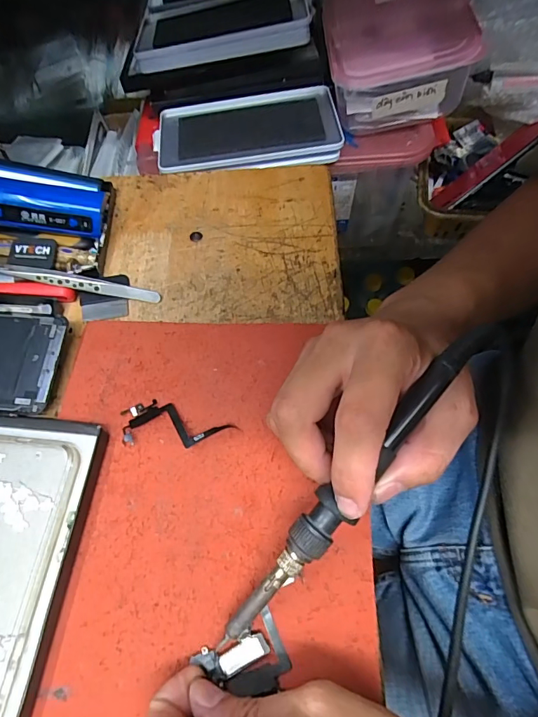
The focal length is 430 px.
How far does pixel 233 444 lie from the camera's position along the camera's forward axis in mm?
276

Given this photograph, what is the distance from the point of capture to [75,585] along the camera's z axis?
0.238 m

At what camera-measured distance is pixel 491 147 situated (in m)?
0.583

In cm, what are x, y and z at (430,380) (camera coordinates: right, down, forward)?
(7.8, 1.0, 22.5)

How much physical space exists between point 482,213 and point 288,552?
45.4 cm

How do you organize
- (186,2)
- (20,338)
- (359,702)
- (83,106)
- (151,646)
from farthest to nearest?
(83,106), (186,2), (20,338), (151,646), (359,702)

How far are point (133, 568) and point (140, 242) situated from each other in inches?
9.96

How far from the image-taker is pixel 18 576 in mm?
236

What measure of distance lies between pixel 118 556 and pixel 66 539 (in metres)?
0.033

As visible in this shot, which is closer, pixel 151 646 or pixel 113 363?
pixel 151 646

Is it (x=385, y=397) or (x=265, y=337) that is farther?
(x=265, y=337)

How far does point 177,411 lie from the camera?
28.7 centimetres

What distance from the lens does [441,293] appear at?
0.943 ft

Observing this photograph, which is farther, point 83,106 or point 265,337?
point 83,106

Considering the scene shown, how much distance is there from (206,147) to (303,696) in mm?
432

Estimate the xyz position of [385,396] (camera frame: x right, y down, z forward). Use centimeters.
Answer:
(5.0, 1.6, 20.0)

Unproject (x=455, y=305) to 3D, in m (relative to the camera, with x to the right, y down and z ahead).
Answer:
(0.111, -0.033, 0.279)

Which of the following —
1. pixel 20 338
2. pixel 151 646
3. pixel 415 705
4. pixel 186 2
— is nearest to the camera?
pixel 151 646

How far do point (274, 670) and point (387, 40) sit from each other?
20.21 inches

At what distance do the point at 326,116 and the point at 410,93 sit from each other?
7.9cm

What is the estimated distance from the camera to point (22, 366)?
283 mm

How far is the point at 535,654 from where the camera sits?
0.326m

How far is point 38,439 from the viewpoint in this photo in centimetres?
27.5
